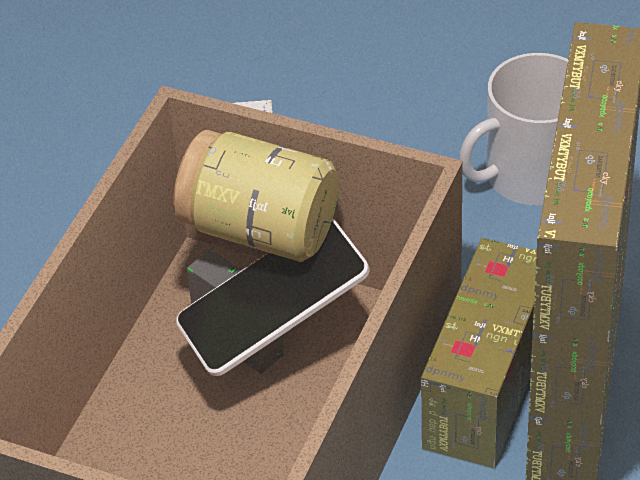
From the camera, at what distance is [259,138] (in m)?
1.686

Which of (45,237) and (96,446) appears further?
(45,237)

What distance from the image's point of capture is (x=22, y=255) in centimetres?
181.4

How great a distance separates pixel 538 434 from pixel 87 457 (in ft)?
1.189

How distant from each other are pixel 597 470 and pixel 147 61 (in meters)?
0.644

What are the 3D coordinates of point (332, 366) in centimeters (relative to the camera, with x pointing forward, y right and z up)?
(171.0, 1.0, -10.4)

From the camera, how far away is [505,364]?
158.9 cm

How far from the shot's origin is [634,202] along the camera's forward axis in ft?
5.988

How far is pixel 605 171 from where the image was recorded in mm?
1444

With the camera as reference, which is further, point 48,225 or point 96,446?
point 48,225

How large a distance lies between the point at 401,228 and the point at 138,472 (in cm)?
29.0

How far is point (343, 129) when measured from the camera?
6.246 feet

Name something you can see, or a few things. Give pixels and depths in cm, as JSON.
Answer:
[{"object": "jar", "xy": [256, 194], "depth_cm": 159.8}, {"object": "box", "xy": [481, 357], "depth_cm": 159.5}]

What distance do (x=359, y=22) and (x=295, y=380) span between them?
1.466 feet

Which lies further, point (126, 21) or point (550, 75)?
point (126, 21)

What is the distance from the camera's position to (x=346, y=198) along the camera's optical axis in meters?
1.697

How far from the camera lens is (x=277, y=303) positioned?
1640 millimetres

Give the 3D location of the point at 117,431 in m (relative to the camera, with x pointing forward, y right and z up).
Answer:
(1.673, -0.163, -0.154)
